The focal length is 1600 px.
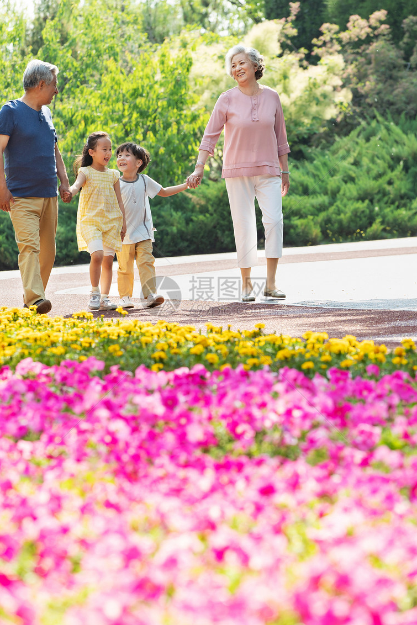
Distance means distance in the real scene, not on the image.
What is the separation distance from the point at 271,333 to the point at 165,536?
19.9ft

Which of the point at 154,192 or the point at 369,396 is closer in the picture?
the point at 369,396

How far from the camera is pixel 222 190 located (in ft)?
106

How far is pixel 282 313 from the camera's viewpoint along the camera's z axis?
12.3m

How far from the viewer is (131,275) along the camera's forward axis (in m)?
14.5

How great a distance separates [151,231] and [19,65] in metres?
20.6

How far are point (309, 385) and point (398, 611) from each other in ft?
11.2

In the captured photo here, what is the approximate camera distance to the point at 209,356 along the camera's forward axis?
742 cm

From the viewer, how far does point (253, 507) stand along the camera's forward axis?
13.6 ft

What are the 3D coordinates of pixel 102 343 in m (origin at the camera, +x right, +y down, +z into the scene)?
(-0.61, 0.18, 9.23)

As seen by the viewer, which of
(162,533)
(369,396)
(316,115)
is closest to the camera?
(162,533)

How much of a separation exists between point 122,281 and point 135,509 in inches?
398

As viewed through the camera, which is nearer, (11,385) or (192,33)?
(11,385)

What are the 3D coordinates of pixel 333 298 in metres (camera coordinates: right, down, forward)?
(1.08, -0.12, 13.94)

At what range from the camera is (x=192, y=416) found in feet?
19.1

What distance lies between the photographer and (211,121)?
13782 millimetres

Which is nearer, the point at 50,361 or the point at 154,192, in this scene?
the point at 50,361

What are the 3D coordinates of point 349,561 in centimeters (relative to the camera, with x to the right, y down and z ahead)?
(30, 53, 342)

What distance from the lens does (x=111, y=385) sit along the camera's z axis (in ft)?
22.4

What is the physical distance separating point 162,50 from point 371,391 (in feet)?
90.5

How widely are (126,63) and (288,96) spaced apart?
6.33m

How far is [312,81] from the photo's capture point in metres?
43.9

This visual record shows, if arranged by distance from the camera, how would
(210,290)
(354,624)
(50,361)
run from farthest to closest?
1. (210,290)
2. (50,361)
3. (354,624)
